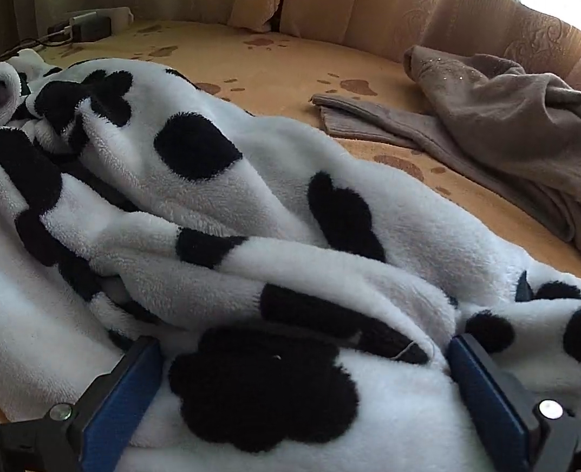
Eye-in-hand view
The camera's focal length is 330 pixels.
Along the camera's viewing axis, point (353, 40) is 16.2 in out.
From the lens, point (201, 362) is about 3.6 in away.
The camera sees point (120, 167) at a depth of 5.0 in.
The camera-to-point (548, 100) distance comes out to 7.4 in.
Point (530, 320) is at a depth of 3.5 in.
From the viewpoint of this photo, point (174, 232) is 4.2 in away.
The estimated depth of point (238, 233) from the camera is 4.6 in.
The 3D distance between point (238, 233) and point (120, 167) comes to 2.5 in.
